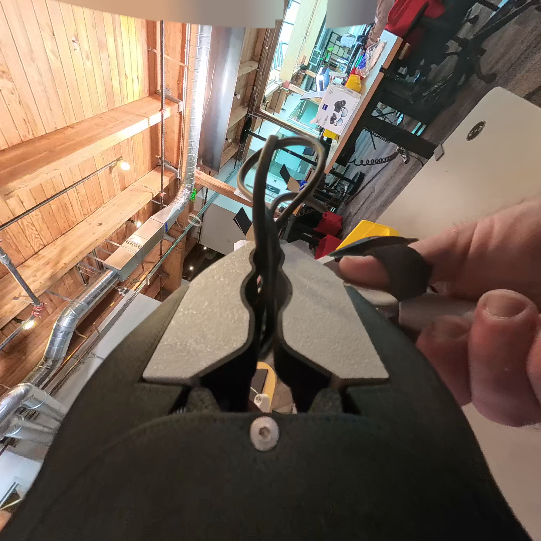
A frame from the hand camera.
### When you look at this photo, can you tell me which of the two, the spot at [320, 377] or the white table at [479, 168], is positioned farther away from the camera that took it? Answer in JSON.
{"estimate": "white table at [479, 168]"}

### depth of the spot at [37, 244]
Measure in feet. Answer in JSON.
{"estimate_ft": 9.5}

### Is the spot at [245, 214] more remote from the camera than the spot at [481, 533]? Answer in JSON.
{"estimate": true}

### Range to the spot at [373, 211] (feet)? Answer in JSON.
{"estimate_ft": 8.8}

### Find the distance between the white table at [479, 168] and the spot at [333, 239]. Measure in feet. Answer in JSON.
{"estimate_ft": 8.8}

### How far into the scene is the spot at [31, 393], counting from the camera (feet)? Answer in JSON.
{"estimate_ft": 7.9}

